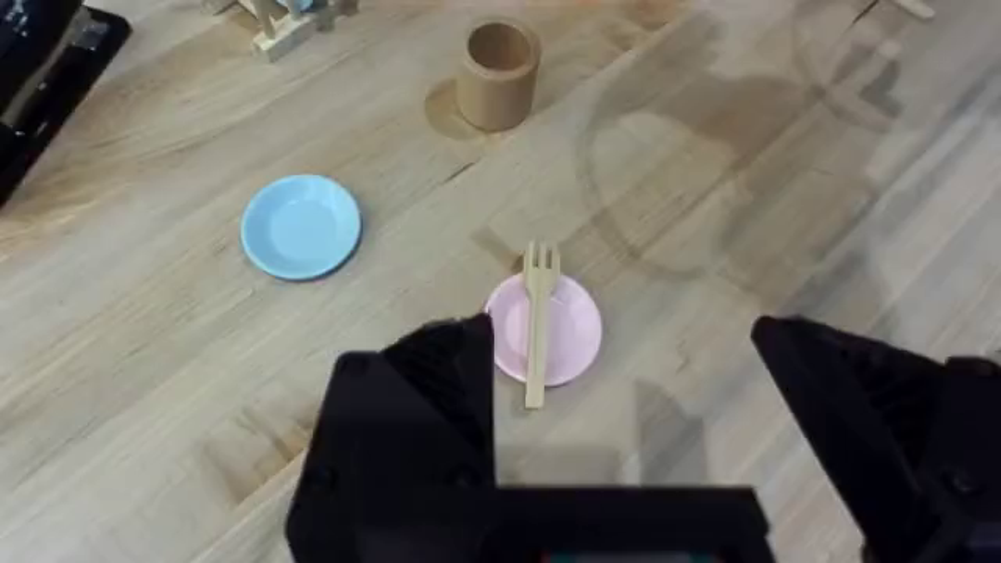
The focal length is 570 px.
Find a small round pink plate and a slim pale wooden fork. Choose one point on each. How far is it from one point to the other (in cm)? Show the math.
Small round pink plate: pixel (571, 338), depth ≈ 37.7 cm
Slim pale wooden fork: pixel (537, 319), depth ≈ 37.6 cm
Gap in the image plane ≈ 2.6 cm
Depth gap = 37.7 - 37.6 = 0.1 cm
Total distance = sqrt(gap in the image plane^2 + depth gap^2) = sqrt(2.6^2 + 0.1^2) = 2.6 cm
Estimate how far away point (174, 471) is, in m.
0.337
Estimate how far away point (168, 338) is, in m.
0.365
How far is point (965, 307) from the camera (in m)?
0.414
